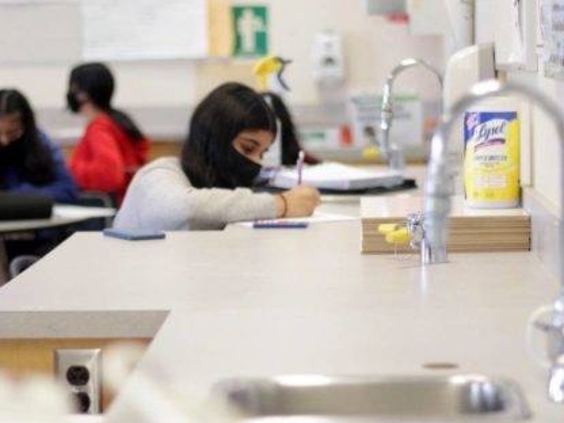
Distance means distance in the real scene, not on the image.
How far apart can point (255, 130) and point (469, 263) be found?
180 centimetres

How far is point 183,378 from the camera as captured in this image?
2.65m

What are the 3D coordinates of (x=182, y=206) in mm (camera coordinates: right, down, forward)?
(-236, -11, 5433)

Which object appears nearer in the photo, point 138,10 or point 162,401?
point 162,401

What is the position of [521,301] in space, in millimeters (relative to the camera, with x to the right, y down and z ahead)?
(352, 133, 3388)

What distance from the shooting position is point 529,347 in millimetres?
2575

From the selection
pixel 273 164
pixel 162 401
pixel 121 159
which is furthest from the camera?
pixel 121 159

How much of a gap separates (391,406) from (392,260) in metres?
1.49

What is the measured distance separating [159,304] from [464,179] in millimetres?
1355

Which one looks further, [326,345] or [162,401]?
[326,345]

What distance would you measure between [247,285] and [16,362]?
45cm

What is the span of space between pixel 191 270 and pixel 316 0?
6046 millimetres

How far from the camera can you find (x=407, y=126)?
8.95m

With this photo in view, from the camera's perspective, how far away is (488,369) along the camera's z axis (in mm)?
2692

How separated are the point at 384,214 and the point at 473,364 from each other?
162 cm

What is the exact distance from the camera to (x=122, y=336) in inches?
136

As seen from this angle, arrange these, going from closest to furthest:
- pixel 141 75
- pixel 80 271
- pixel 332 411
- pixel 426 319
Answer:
pixel 332 411 → pixel 426 319 → pixel 80 271 → pixel 141 75

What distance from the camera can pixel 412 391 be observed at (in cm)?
265

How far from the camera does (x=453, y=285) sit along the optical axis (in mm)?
3671

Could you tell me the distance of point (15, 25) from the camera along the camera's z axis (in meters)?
10.2

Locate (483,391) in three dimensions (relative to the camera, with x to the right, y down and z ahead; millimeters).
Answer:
(230, 205, 2624)

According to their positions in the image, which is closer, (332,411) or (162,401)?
(162,401)

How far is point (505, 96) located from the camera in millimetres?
4468
